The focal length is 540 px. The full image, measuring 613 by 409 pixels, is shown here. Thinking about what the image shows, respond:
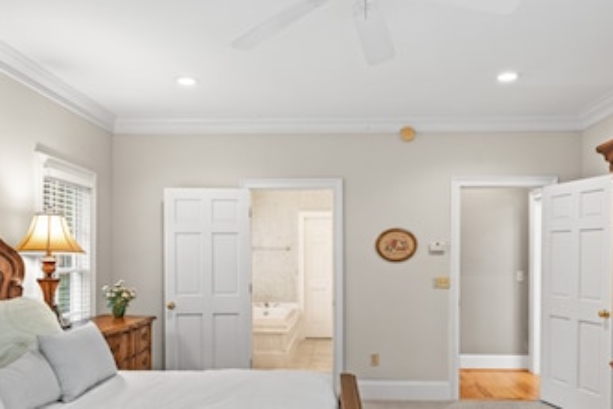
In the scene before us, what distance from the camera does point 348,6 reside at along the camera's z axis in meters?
3.00

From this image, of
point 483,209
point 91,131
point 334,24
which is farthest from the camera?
point 483,209

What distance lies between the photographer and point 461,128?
5.14 meters

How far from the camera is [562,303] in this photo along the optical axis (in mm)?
4577

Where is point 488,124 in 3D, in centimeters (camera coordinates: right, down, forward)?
(169, -72, 510)

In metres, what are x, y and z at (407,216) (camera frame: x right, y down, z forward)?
(0.96, 0.13, 5.10)

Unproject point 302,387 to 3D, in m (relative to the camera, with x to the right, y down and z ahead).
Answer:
(-0.02, 0.89, 2.54)

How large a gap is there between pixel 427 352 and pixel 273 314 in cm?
295

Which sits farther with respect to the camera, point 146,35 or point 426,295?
point 426,295

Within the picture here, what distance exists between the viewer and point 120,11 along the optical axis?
310 cm

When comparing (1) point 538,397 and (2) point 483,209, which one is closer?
(1) point 538,397

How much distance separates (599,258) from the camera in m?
4.20

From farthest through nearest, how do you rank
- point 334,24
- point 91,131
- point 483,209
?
point 483,209 > point 91,131 > point 334,24

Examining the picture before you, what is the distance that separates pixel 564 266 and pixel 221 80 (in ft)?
10.5

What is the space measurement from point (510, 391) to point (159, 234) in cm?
380

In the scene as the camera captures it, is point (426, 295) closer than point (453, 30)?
No

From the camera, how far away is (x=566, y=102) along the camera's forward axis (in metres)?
4.67

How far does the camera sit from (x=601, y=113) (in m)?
4.73

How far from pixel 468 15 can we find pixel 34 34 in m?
2.50

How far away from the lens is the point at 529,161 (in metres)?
5.10

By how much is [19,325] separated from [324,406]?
60.0 inches

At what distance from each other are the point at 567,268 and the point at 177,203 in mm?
3480

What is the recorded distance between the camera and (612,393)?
156 inches
